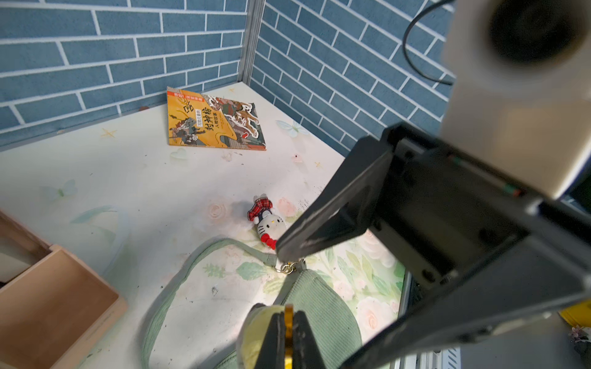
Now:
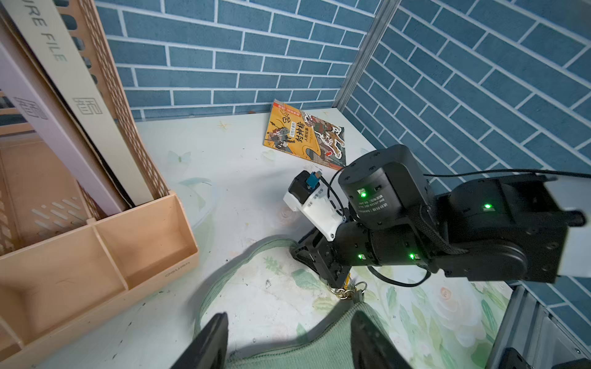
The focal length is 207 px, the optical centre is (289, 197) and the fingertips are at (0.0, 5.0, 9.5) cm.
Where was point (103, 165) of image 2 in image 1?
out of view
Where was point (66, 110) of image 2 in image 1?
out of view
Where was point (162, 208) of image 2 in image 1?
[49, 269]
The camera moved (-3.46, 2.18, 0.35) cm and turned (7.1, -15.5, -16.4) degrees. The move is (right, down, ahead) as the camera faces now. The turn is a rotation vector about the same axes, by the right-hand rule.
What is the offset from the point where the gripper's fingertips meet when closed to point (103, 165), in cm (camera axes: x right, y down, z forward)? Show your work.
Match in image 1: out of view, so can't triangulate
Estimated depth ~ 20.4 cm
Right of the camera ~ -18.2 cm
Down from the camera ~ -3.0 cm
From the fingertips = (right, down, depth) - fingertips = (-18.2, -3.0, 20.4) - (0.0, 5.0, 9.5) = (-18.2, -8.0, 10.9) cm
If I closed now, would that point be between the fingertips? no
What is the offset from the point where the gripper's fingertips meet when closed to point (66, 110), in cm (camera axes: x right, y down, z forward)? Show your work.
Match in image 1: out of view, so can't triangulate
Estimated depth ~ 16.3 cm
Right of the camera ~ -17.5 cm
Down from the camera ~ -6.5 cm
From the fingertips = (right, down, depth) - fingertips = (-17.5, -6.5, 16.3) - (0.0, 5.0, 9.5) = (-17.5, -11.5, 6.8) cm
If I closed now, would that point be between the fingertips? no
